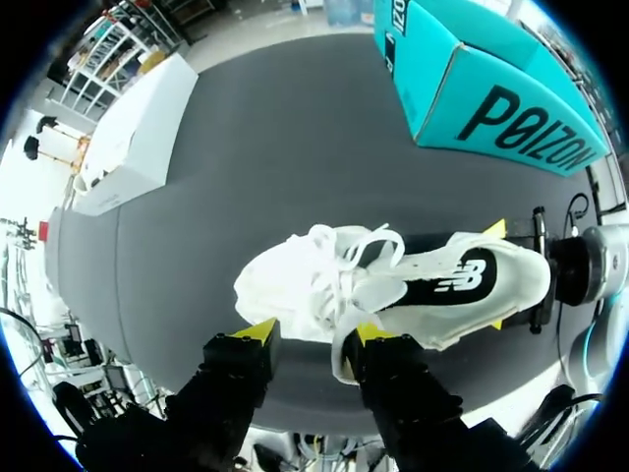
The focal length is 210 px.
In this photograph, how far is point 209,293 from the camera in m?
0.25

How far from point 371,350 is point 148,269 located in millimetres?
368

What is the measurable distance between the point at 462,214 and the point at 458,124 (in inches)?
4.24

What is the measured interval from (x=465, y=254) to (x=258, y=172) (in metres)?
0.26

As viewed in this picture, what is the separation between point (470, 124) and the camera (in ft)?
0.49

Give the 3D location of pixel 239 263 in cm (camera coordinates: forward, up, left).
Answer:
(24.3, -2.6, 9.3)

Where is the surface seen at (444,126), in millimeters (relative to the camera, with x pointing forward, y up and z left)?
(168, 125, -141)

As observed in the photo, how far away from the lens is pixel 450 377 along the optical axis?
0.19m

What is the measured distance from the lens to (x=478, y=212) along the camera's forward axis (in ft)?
0.66

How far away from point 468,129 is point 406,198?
4.62 inches

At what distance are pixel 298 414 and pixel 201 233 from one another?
0.29 metres

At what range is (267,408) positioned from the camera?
0.22m

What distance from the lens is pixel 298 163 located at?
242 mm

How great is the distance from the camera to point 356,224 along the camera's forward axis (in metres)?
0.22

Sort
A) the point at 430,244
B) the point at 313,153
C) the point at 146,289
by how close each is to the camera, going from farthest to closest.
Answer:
the point at 146,289
the point at 313,153
the point at 430,244

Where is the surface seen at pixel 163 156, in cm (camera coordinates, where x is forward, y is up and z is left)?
(26.9, 14.8, 26.4)

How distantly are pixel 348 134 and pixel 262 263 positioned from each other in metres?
0.19

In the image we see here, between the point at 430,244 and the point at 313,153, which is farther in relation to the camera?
the point at 313,153

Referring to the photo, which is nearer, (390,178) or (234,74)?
(390,178)

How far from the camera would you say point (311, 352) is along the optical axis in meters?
0.22

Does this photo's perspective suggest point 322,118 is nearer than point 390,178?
No

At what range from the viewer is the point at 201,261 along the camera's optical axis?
25.3 centimetres

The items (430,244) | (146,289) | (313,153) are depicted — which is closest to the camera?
(430,244)
